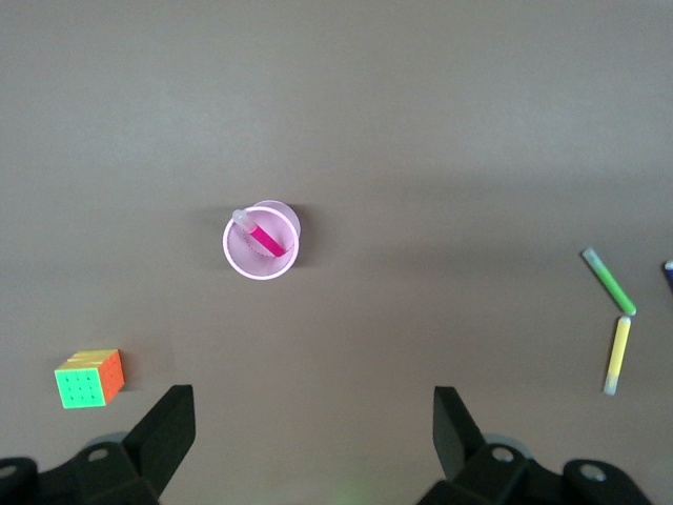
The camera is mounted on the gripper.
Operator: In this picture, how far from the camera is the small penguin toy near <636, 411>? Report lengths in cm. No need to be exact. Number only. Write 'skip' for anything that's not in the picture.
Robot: skip
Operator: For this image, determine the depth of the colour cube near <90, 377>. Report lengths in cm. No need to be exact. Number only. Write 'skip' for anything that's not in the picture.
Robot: 57
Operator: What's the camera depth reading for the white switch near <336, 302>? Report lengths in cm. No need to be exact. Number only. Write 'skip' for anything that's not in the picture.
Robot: skip
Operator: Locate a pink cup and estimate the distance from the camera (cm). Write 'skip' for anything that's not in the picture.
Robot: <244, 264>, 52 cm
